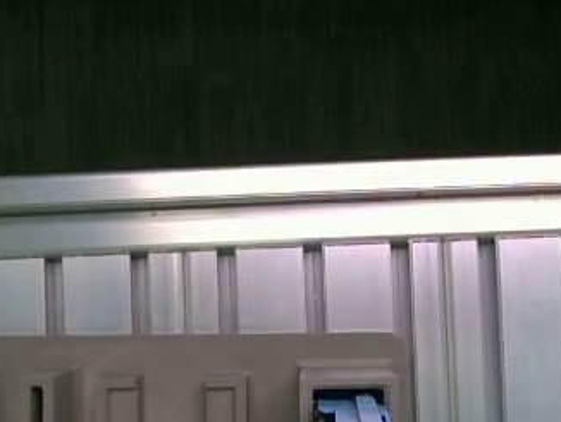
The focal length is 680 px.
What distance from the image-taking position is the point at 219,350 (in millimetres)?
300

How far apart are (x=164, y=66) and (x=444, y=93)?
0.47 m

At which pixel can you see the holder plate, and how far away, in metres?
(171, 371), 0.299 metres

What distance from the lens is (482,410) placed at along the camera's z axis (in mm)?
299

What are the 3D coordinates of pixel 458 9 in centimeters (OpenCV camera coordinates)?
(30.1, -33.8, 115.7)

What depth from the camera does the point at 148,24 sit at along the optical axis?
3.853ft

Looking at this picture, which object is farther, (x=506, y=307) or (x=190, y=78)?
(x=190, y=78)

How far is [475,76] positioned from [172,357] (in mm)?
964

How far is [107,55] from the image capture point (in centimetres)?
117.1

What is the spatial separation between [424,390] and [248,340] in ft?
0.27

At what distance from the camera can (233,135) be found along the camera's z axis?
114.2 cm

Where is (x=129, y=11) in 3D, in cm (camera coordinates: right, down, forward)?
(-24.9, -33.1, 117.9)

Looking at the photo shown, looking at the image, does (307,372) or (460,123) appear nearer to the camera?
(307,372)

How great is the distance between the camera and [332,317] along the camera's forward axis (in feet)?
1.00

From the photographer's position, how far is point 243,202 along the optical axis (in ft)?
1.03

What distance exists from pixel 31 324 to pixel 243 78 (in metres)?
0.89

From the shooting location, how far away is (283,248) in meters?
0.31

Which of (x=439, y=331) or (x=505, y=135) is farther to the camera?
(x=505, y=135)
